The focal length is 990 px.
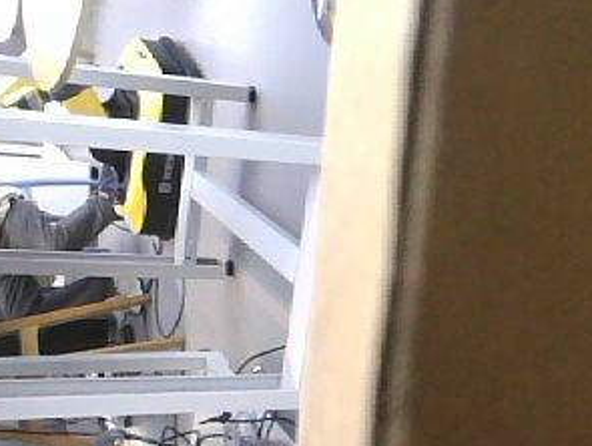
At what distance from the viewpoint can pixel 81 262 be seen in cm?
306.6

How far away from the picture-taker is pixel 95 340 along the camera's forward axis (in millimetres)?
3716

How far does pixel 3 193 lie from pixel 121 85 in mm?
971

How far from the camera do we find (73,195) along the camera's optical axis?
3.70 metres

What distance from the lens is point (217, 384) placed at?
208.0 cm

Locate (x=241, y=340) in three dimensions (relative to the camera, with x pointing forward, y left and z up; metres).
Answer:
(2.934, 0.161, -0.350)

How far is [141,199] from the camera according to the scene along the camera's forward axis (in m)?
3.37

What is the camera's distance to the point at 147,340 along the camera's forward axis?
3.73 meters

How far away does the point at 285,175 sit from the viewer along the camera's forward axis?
2587 millimetres

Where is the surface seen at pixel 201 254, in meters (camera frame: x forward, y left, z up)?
(3.271, 0.311, -0.103)

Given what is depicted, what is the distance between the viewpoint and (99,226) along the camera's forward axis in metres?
3.57

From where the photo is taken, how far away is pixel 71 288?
12.070 feet

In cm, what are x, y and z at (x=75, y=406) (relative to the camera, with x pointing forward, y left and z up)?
(197.6, 44.0, -36.7)
